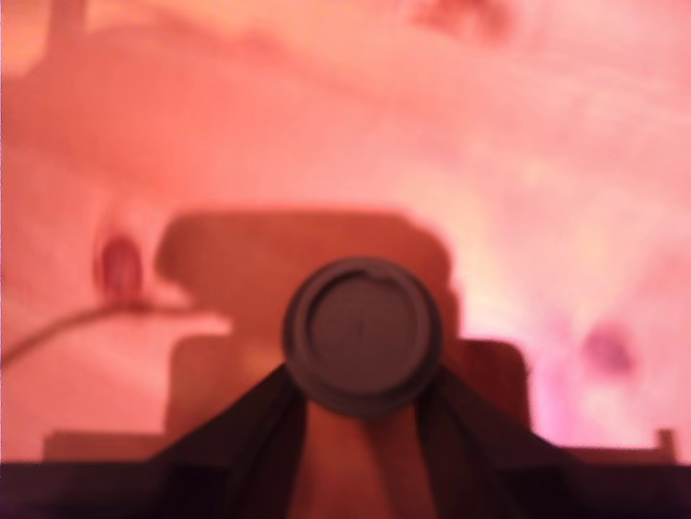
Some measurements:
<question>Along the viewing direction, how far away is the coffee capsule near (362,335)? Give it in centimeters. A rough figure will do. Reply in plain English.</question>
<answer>The depth of the coffee capsule near (362,335) is 10 centimeters.</answer>
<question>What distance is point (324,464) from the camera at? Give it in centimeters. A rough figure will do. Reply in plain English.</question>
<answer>In camera coordinates, point (324,464) has a depth of 14 centimeters.</answer>
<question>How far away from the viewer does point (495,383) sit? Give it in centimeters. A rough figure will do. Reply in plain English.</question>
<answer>Looking through the camera, point (495,383) is about 14 centimeters away.</answer>
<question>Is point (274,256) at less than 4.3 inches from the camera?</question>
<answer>No.</answer>
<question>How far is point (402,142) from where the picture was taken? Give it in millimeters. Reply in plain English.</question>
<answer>From the lens, point (402,142) is about 160 millimeters away.</answer>
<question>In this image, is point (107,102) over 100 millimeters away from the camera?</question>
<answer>Yes.</answer>
